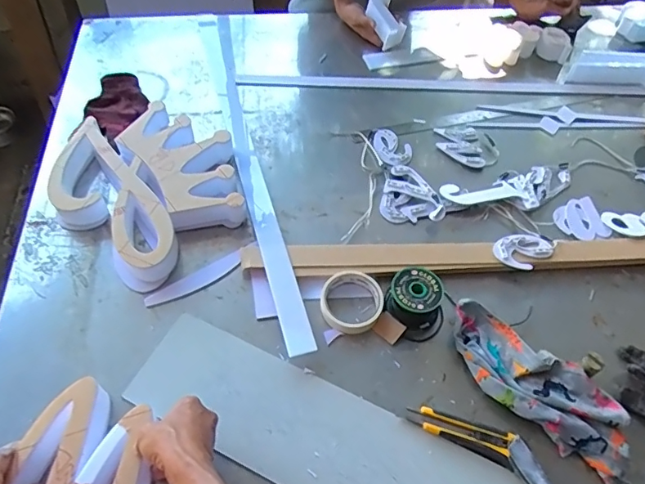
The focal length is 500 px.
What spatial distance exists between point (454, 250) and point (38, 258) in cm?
62.8

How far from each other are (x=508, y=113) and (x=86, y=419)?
2.991ft

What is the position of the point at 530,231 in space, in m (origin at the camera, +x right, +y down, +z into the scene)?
(0.338, -0.017, 0.807)

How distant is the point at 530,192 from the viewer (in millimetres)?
873

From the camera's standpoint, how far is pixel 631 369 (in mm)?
673

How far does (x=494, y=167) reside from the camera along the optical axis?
2.977 ft

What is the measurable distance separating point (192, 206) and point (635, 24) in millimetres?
1101

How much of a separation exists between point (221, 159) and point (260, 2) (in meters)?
1.234

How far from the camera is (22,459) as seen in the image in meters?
0.546

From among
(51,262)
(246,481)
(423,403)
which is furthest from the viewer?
(51,262)

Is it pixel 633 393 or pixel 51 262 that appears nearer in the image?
pixel 633 393

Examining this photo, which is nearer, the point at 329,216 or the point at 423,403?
the point at 423,403

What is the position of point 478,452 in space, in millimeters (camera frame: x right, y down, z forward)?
(191, 257, 605)

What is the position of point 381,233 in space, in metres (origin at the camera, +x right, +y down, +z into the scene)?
(0.098, -0.014, 0.822)

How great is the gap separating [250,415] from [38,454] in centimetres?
23.9

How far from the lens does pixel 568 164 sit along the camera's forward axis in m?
0.921

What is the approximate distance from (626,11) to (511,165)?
2.092ft

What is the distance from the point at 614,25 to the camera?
1.239m

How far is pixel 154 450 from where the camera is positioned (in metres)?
0.477

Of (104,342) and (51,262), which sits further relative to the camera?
(51,262)

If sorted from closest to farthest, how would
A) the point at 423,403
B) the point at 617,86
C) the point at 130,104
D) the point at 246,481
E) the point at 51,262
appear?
the point at 246,481, the point at 423,403, the point at 51,262, the point at 130,104, the point at 617,86

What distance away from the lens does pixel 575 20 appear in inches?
45.43

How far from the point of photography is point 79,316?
27.18 inches
